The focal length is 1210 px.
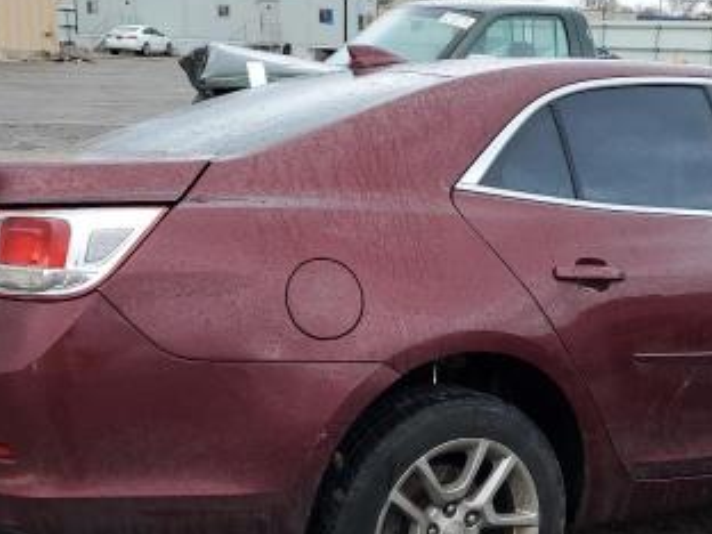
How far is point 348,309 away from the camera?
2.88m

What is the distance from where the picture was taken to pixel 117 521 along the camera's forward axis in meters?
2.77

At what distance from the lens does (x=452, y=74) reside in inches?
139

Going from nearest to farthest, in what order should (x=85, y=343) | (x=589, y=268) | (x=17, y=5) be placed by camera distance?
(x=85, y=343) → (x=589, y=268) → (x=17, y=5)

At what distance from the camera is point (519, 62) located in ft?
11.9

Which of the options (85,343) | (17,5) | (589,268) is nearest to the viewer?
(85,343)

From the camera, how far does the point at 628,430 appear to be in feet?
11.0

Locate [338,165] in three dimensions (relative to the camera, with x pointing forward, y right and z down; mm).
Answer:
(3070, -39, -250)

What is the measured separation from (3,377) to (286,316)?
0.62 metres

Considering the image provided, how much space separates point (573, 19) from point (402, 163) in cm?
768

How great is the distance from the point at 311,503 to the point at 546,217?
39.4 inches

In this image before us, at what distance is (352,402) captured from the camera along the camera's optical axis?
2.85 meters

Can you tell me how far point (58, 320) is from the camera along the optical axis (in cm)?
272

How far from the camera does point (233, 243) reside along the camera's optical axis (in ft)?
9.28

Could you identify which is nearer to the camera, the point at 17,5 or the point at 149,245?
the point at 149,245

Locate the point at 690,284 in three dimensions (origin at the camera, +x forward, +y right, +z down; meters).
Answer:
(3.42, 0.96, 0.05)

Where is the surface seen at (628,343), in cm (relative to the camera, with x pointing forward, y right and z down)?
(329, 75, 21)

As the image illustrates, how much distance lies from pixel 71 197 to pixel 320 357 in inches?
25.7

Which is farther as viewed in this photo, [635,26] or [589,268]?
[635,26]

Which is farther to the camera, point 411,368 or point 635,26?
point 635,26

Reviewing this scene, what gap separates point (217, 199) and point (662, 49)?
43.9 metres

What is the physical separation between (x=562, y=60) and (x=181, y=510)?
179 cm

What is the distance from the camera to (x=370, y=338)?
2880 mm
